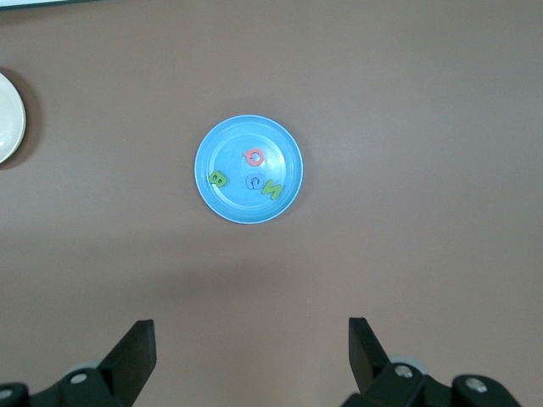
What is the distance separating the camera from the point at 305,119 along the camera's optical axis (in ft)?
2.01

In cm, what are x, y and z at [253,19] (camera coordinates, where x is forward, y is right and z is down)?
(60.2, -3.8, -34.3)

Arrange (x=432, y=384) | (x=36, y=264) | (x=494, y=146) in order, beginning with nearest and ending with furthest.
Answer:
(x=432, y=384) < (x=494, y=146) < (x=36, y=264)

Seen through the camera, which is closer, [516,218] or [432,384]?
[432,384]

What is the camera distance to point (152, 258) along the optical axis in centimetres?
63.9

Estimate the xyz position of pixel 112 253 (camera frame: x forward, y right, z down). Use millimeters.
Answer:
(642, -317, 97)

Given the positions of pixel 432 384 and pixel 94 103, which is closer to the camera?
pixel 432 384

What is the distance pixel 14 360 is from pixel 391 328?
2.495 feet

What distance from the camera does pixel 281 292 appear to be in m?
0.63

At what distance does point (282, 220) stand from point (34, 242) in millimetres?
495

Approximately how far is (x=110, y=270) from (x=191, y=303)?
0.17 m

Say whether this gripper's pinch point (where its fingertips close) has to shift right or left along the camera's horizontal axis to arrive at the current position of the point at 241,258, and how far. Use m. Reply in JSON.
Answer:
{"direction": "left", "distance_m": 0.051}

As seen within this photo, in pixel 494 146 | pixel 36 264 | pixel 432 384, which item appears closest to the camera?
pixel 432 384

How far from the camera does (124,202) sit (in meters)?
0.63

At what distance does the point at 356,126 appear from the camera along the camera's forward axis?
0.61 meters

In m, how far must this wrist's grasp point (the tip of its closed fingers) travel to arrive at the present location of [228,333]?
0.52

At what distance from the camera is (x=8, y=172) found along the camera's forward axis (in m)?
0.64

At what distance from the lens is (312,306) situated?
0.63 m

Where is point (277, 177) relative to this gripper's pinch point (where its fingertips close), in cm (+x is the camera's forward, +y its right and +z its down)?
(45.2, 1.9, -11.1)

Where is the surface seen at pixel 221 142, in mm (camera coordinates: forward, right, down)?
(612, -98, -116)

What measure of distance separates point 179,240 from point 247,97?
0.30 m

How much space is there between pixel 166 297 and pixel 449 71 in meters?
0.68

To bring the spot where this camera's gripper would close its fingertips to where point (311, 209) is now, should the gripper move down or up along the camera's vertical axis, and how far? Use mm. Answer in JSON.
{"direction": "up", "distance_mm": 52}

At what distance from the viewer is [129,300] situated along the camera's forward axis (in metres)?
0.65

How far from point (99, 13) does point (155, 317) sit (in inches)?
23.27

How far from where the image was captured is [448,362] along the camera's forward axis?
0.63m
